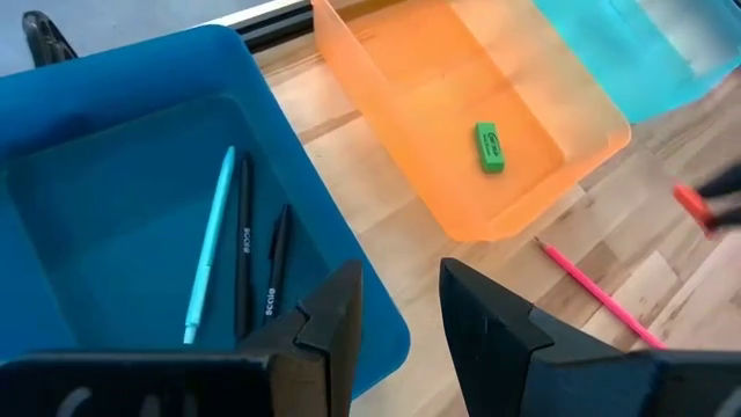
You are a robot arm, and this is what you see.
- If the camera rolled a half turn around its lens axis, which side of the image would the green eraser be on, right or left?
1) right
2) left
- 2) left
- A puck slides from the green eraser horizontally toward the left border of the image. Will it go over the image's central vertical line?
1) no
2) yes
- 2) yes
